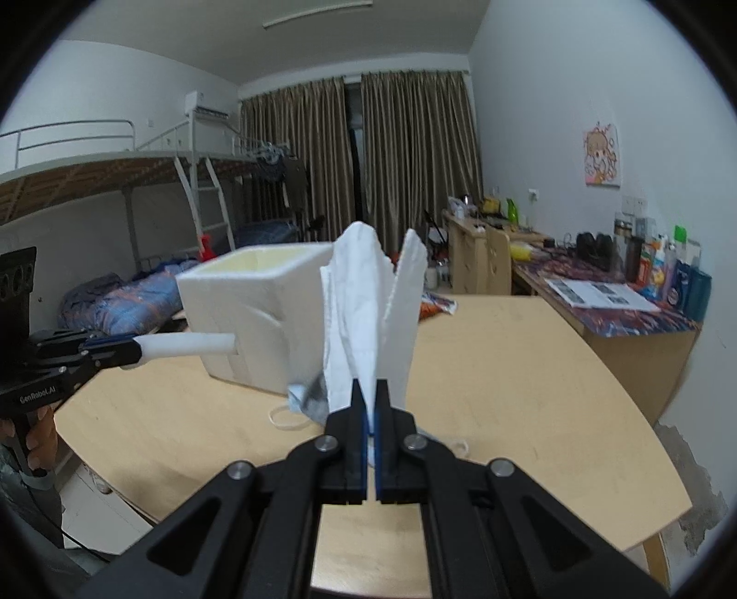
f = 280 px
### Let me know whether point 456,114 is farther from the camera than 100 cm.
yep

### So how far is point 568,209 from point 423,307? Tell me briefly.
Around 140 cm.

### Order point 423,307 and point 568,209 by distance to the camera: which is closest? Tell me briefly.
Closer: point 423,307

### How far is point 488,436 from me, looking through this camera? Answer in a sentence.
Its depth is about 26 cm.

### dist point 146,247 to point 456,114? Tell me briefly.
Looks like 390 cm.

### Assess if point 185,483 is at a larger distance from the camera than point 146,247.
nope

